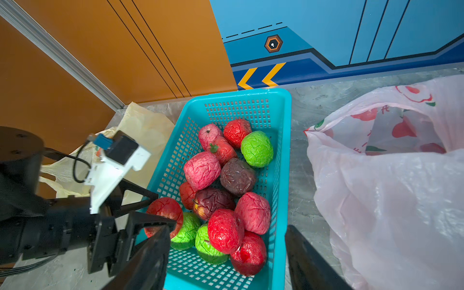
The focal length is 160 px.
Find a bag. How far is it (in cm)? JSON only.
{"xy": [369, 172], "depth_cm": 15.6}
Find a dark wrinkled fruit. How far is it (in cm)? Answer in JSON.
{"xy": [237, 173], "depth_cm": 32.6}
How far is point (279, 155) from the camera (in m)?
0.293
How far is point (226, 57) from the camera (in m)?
0.506
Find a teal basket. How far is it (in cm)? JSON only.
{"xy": [261, 106], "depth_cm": 38.8}
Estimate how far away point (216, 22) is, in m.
0.433
